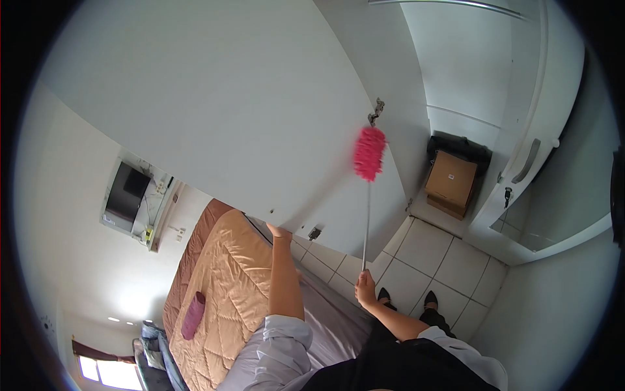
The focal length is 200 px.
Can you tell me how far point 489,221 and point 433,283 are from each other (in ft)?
2.10

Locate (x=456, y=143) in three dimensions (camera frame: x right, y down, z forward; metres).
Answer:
(0.728, -0.286, 0.858)

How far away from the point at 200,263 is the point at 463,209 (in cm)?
170.7

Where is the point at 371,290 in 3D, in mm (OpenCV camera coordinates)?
(142, 262, 502)

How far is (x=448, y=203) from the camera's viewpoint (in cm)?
90.5

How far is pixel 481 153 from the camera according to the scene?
0.75m

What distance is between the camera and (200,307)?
0.99 meters

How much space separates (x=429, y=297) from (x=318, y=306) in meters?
0.71

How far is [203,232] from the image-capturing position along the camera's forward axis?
1.34 m

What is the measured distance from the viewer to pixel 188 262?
1368 millimetres

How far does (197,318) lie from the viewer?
0.99 meters

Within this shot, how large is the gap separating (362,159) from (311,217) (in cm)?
20.7

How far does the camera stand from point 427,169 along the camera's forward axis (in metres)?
1.09

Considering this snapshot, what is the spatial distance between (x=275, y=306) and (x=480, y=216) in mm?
744

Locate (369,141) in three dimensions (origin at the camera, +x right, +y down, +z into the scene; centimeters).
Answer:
(12.4, -13.9, 48.1)

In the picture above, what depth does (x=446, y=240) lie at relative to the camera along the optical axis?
3.479ft

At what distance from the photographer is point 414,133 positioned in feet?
2.60

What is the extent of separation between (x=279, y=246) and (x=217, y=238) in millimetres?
916
